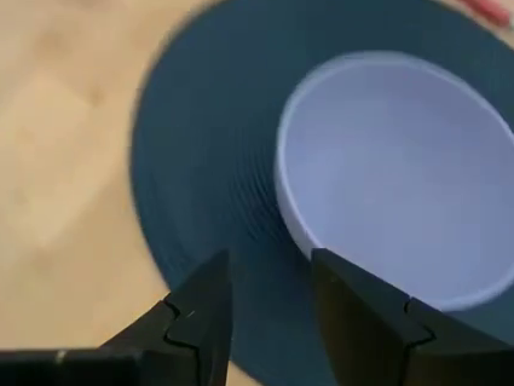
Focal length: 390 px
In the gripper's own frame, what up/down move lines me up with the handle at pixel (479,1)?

Go 4.1 inches up.

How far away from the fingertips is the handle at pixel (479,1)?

Estimated at 16.4 inches.

